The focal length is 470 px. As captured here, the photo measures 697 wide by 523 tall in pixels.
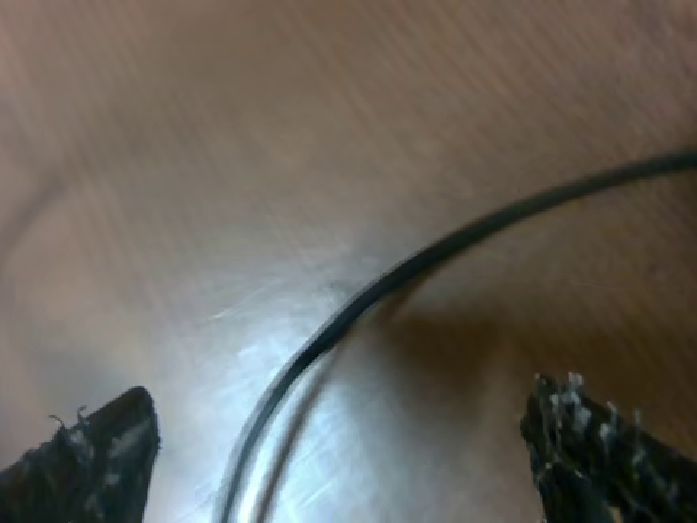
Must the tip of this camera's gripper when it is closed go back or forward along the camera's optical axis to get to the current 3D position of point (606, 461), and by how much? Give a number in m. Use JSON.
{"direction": "back", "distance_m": 0.024}

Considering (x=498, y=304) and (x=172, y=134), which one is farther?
(x=172, y=134)

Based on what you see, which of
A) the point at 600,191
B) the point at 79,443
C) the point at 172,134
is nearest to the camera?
the point at 79,443

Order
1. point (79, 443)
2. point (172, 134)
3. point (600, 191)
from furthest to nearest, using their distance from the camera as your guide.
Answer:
point (172, 134)
point (600, 191)
point (79, 443)

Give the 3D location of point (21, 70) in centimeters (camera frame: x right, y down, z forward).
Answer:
(-12.9, -7.5, 17.8)

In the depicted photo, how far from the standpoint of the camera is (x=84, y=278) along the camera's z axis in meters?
0.165

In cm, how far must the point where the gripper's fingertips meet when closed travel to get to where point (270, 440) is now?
5.7

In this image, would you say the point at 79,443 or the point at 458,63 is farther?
the point at 458,63

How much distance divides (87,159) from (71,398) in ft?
0.285

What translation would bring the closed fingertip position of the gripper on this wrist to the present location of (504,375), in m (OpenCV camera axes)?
(0.046, -0.004, 0.034)

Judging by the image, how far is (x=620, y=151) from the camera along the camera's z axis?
12.4 cm

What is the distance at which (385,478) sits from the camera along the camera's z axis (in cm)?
13.5

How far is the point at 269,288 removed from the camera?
0.147 m

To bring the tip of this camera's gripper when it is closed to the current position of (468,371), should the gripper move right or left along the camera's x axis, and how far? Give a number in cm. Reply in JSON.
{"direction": "right", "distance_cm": 3.7}

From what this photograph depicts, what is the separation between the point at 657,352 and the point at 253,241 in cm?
11.5

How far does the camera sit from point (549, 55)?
0.426 feet

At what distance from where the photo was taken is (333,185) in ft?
0.471

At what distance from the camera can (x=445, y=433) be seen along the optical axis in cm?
13.2

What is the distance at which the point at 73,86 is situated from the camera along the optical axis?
0.561 ft

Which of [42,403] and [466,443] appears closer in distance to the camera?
[466,443]

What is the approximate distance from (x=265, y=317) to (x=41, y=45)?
0.140 m

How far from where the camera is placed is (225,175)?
0.153 metres

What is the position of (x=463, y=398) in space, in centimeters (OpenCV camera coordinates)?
(3.2, 3.8, 13.1)

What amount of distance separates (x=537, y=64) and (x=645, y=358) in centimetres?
8.2

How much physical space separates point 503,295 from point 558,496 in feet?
0.181

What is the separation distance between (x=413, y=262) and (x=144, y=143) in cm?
10.2

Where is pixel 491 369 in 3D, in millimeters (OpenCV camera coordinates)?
(39, 29, 130)
